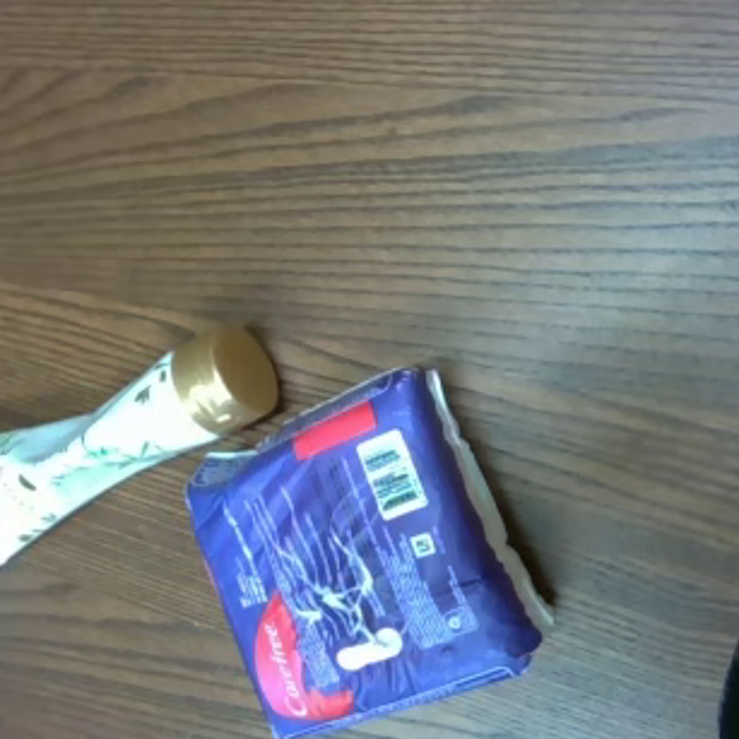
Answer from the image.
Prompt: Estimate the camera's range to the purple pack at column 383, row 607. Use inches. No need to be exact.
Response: 12 in.

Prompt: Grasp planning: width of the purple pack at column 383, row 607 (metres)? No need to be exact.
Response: 0.13 m.

